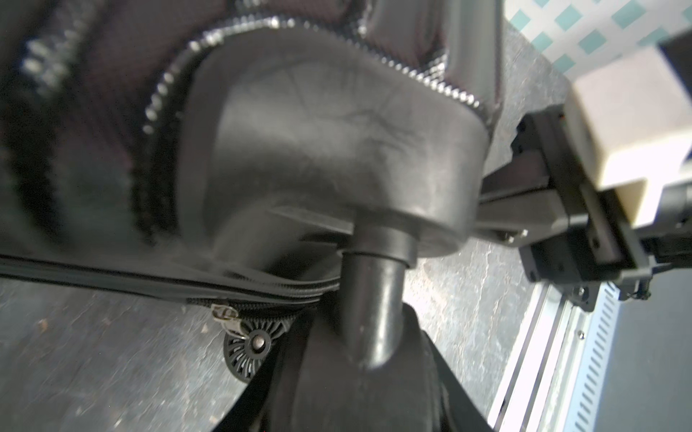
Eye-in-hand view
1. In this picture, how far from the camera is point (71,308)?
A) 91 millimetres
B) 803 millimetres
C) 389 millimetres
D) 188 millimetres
D
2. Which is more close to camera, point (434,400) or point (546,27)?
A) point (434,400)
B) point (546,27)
A
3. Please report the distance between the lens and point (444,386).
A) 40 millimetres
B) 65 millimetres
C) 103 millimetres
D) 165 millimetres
B
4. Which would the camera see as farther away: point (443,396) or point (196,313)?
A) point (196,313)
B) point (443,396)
A
